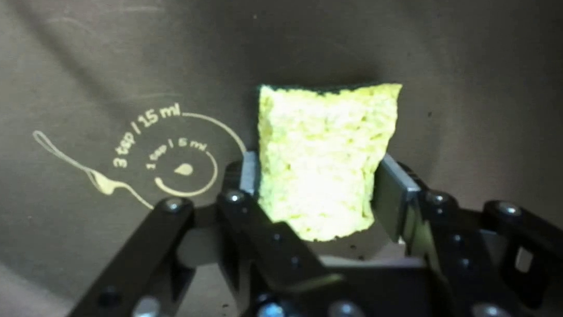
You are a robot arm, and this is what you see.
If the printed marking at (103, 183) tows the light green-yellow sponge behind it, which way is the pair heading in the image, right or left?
Left.
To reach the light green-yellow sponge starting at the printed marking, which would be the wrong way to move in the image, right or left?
Left.
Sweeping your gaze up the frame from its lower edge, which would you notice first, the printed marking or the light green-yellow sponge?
The printed marking.
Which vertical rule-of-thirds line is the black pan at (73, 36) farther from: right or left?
Right.
